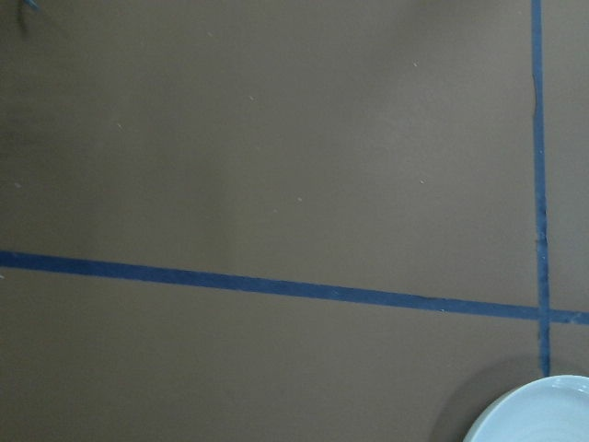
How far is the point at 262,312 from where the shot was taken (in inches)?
11.43

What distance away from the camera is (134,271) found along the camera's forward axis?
0.280 m

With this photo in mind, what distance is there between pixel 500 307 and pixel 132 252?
0.268 meters

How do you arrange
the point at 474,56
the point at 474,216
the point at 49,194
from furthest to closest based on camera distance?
the point at 474,56 > the point at 474,216 > the point at 49,194

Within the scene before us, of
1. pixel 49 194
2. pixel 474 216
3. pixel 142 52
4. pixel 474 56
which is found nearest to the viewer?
pixel 49 194

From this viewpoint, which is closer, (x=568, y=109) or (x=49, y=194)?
(x=49, y=194)

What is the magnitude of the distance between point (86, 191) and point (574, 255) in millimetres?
368

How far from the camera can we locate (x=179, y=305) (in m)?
0.282

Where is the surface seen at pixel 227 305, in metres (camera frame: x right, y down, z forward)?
(-0.045, 0.055, 0.287)

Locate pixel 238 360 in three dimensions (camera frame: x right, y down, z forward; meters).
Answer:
(-0.037, 0.091, 0.283)

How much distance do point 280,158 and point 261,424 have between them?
0.591ft

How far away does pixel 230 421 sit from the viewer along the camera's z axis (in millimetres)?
276

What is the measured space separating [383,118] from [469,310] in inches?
6.23

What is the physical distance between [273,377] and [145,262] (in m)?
0.114

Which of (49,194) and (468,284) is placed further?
(468,284)

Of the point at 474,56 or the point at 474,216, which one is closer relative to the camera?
the point at 474,216

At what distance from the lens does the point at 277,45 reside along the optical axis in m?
0.321

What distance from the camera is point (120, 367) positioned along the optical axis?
10.63 inches

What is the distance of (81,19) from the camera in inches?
11.68

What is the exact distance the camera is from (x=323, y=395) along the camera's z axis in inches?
11.41

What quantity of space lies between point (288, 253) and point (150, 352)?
4.34 inches

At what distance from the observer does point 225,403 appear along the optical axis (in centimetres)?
27.8

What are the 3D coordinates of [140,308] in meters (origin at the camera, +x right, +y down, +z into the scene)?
(-0.100, 0.055, 0.277)
